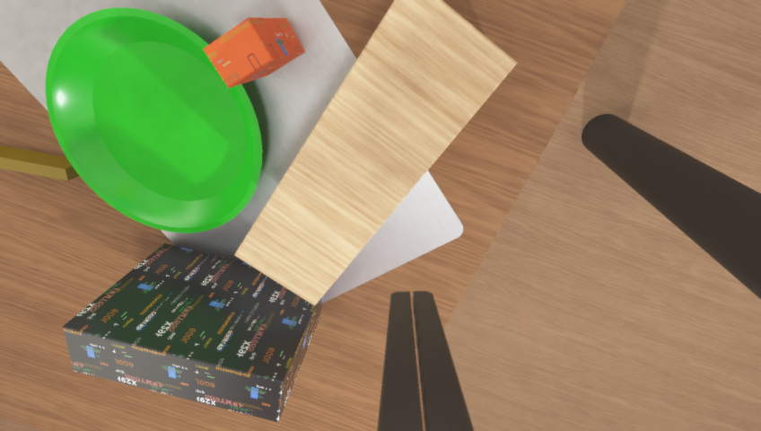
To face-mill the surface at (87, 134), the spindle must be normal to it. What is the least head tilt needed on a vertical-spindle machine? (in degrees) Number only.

46

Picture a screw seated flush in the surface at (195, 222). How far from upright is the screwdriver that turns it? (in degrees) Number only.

52

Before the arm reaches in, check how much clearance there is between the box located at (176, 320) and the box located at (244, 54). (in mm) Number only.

172

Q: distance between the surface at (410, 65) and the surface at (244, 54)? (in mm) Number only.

103

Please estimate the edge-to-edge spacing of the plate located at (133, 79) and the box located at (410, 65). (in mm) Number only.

21

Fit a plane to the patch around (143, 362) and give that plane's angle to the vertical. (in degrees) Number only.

90

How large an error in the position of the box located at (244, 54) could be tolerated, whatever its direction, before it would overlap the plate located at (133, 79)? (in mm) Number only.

11

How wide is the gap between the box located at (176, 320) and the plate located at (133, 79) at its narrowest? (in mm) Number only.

31

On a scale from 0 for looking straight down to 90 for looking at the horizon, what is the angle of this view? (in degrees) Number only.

27

